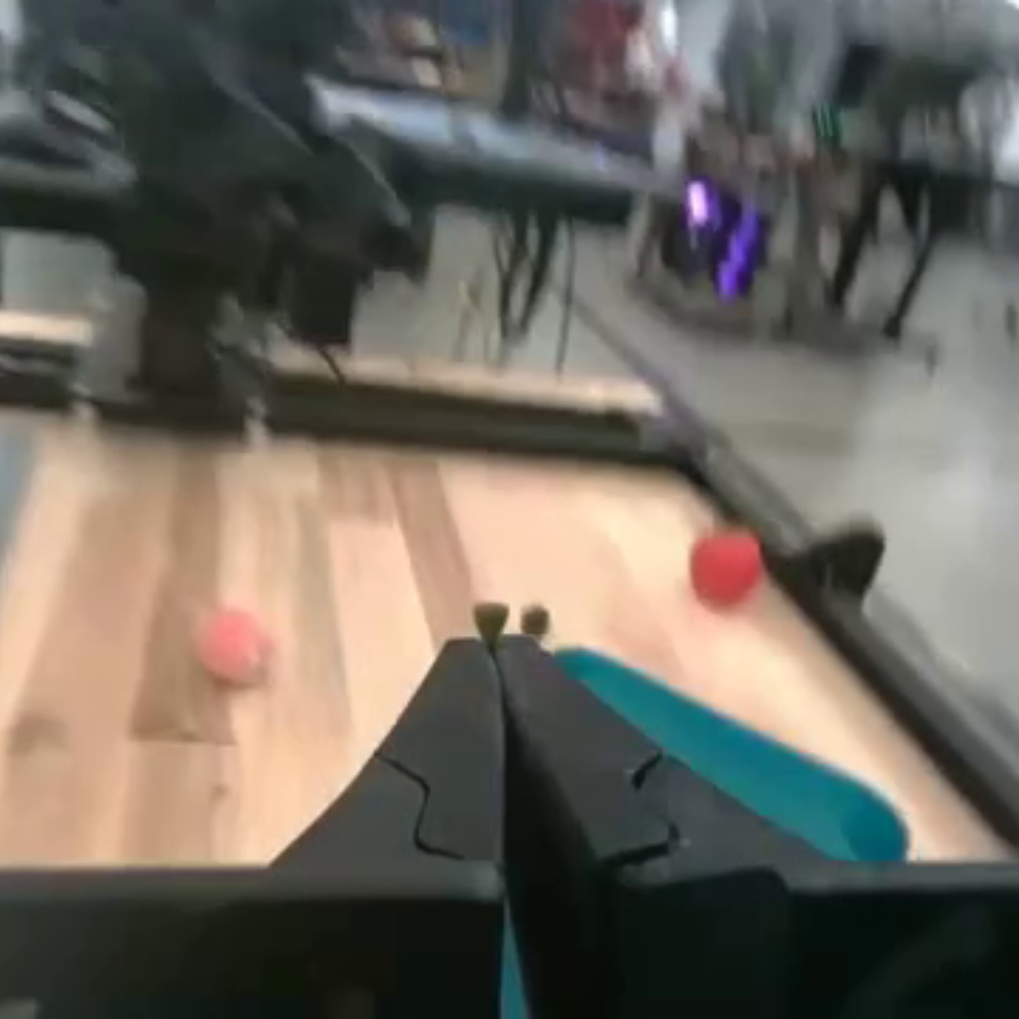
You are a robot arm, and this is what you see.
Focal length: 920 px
What gripper opening do I need for the pink ball seen at (230, 641)?
A. 29 millimetres
B. 19 millimetres
C. 12 millimetres
D. 8 millimetres
A.
How wide is the red cherry seen at (726, 553) where the fingers would close on it?
A. 40 millimetres
B. 26 millimetres
A.
